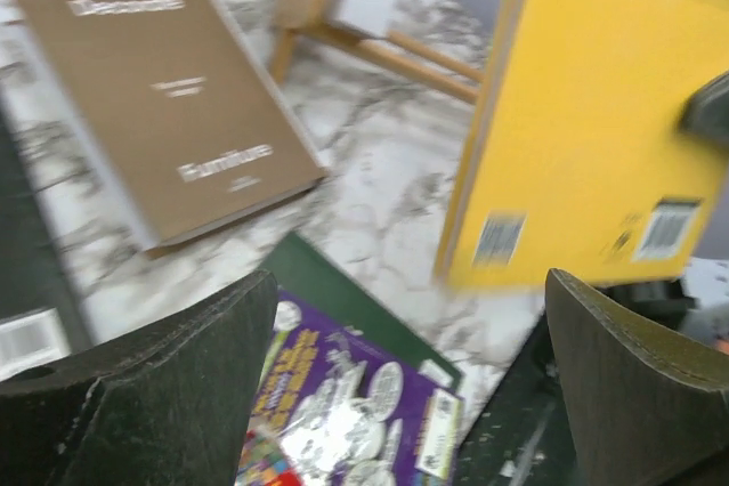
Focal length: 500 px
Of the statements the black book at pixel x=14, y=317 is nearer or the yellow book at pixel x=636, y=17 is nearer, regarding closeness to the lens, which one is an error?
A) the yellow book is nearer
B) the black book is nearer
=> B
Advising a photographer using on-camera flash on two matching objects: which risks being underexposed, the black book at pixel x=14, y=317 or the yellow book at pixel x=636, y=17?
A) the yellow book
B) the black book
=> B
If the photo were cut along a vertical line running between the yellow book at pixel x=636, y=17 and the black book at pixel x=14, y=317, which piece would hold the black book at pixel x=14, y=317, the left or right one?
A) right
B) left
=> B
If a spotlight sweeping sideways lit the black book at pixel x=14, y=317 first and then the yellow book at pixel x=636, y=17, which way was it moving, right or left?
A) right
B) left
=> A
